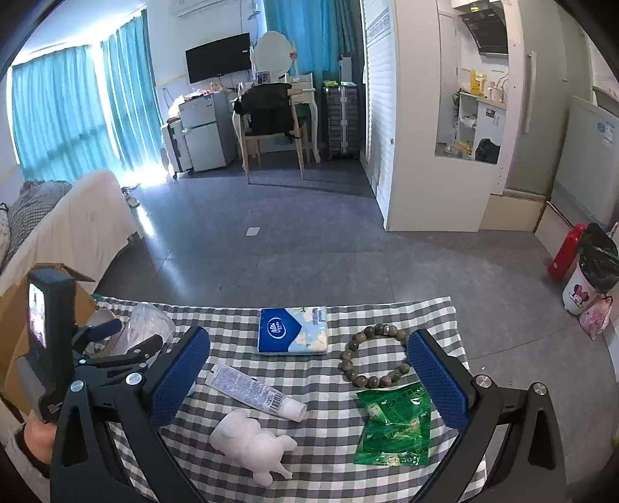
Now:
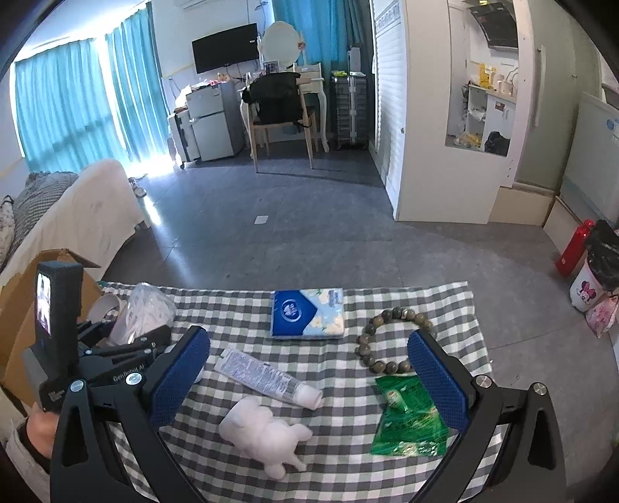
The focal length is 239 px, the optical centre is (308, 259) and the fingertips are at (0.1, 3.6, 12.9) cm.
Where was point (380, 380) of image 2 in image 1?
[361, 394]
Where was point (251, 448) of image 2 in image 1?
[241, 457]
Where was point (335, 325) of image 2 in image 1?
[318, 342]
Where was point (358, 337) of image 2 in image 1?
[341, 353]
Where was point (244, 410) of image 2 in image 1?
[234, 422]
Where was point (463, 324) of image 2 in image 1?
[445, 339]
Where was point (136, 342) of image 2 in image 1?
[130, 353]
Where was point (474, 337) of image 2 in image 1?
[456, 352]
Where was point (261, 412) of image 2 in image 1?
[249, 423]
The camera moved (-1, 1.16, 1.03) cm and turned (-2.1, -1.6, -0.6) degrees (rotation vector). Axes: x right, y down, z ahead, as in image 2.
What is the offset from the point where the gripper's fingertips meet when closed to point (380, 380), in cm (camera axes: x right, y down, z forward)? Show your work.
Match in image 1: (361, 394)
Lens distortion: too large to triangulate
Estimated depth: about 18.6 cm
Right of the camera: about 6.3 cm
Down from the camera: about 10.7 cm
From the fingertips = (right, down, depth) - fingertips = (6.3, 10.7, 18.6) - (0.1, 3.6, 12.9) = (6.2, 7.1, 5.7) cm
Is that point where the fingertips would close? no
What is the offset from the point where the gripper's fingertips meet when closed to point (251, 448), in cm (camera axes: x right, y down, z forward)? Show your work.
Match in image 1: (241, 457)
Lens distortion: too large to triangulate
Estimated depth: about 14.3 cm
Right of the camera: about -4.6 cm
Down from the camera: about 15.1 cm
From the fingertips = (right, down, depth) - fingertips = (-4.6, 15.1, 14.3) - (0.1, 3.6, 12.9) = (-4.7, 11.5, 1.4) cm
Is that point where the fingertips would close? no
